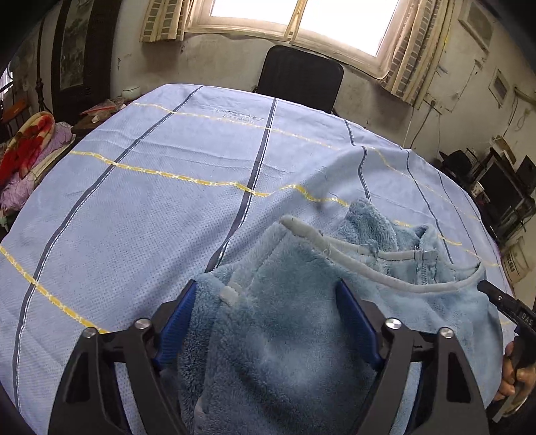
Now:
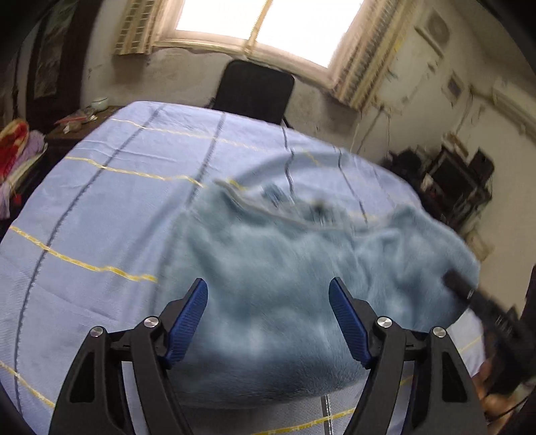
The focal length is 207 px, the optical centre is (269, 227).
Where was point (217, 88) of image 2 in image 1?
[259, 75]
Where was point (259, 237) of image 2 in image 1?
hidden
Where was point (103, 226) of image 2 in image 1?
[106, 257]
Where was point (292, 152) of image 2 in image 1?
[364, 150]
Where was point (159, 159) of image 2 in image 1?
[192, 153]
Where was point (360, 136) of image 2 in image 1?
[411, 133]
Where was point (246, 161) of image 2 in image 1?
[311, 159]
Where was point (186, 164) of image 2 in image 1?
[231, 161]
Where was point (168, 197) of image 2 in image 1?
[204, 212]
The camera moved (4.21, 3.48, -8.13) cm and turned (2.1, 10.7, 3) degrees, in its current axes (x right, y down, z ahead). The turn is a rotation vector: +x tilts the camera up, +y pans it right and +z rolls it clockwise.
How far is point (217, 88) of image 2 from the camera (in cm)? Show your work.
Same point in image 1: (259, 75)
Lens distortion: too large to triangulate
Depth by eye ≈ 96.8 cm
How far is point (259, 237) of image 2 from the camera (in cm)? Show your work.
Same point in image 1: hidden, so can't triangulate
Depth by eye ≈ 19.8 cm
